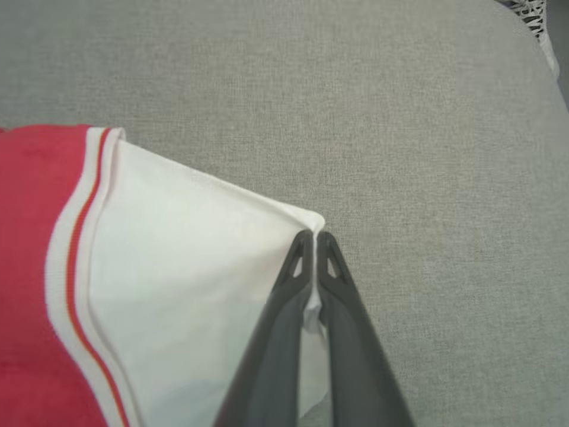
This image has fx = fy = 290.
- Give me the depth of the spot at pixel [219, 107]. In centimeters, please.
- 20.4 centimeters
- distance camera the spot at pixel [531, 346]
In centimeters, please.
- 17.0 centimeters
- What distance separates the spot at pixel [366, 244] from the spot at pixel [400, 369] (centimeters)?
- 7.5 centimeters
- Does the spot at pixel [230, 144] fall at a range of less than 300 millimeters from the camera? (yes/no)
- yes
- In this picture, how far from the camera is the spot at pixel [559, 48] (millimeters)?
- 709 millimeters
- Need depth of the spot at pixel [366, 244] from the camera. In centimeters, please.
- 18.1 centimeters
